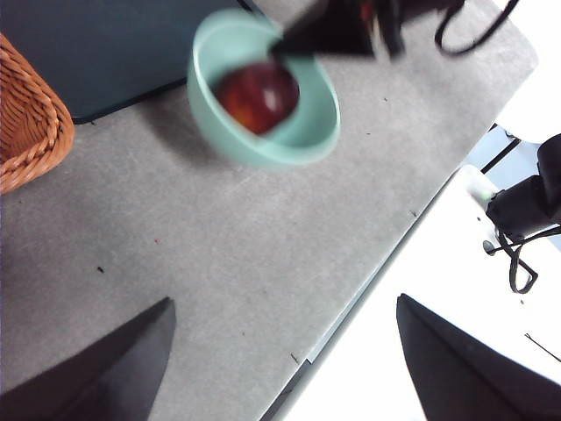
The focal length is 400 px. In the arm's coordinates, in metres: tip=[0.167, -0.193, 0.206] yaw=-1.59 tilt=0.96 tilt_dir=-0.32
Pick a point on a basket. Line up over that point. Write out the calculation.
Basket: pixel (31, 132)
Going straight down, the gripper lands at: (182, 388)
Gap right in the picture ≈ -0.122 m
Gap up in the picture ≈ 0.137 m
Picture right, in the arm's axes = (cos(yaw), sin(yaw)) = (cos(-1.59), sin(-1.59)) = (-0.019, -1.000)
Picture up, in the arm's axes = (-sin(yaw), cos(yaw)) = (1.000, -0.019)
Move = gap right × picture right + gap up × picture up = -0.122 × (-0.019, -1.000) + 0.137 × (1.000, -0.019) = (0.139, 0.119) m
New position = tip + move = (0.167, -0.193) + (0.139, 0.119) = (0.306, -0.074) m
Length of the move = √(0.139² + 0.119²) = 0.183 m
Lined up before moving (within 0.02 m)? 0.183 ≥ 0.02, so no
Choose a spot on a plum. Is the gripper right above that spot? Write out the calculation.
Plum: pixel (259, 96)
Going straight down, the gripper lands at: (182, 388)
Gap right in the picture ≈ 0.018 m
Gap up in the picture ≈ 0.197 m
Picture right, in the arm's axes = (cos(yaw), sin(yaw)) = (cos(-1.59), sin(-1.59)) = (-0.019, -1.000)
Picture up, in the arm's axes = (-sin(yaw), cos(yaw)) = (1.000, -0.019)
Move = gap right × picture right + gap up × picture up = 0.018 × (-0.019, -1.000) + 0.197 × (1.000, -0.019) = (0.197, -0.022) m
New position = tip + move = (0.167, -0.193) + (0.197, -0.022) = (0.364, -0.215) m
Length of the move = √(0.197² + (-0.022)²) = 0.198 m
Lined up (within 0.02 m)? 0.198 ≥ 0.02, so no
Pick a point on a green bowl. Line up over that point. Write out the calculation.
Green bowl: pixel (307, 141)
Going straight down, the gripper lands at: (182, 388)
Gap right in the picture ≈ 0.071 m
Gap up in the picture ≈ 0.190 m
Picture right, in the arm's axes = (cos(yaw), sin(yaw)) = (cos(-1.59), sin(-1.59)) = (-0.019, -1.000)
Picture up, in the arm's axes = (-sin(yaw), cos(yaw)) = (1.000, -0.019)
Move = gap right × picture right + gap up × picture up = 0.071 × (-0.019, -1.000) + 0.190 × (1.000, -0.019) = (0.189, -0.075) m
New position = tip + move = (0.167, -0.193) + (0.189, -0.075) = (0.356, -0.268) m
Length of the move = √(0.189² + (-0.075)²) = 0.203 m
Lined up before moving (within 0.02 m)? 0.203 ≥ 0.02, so no
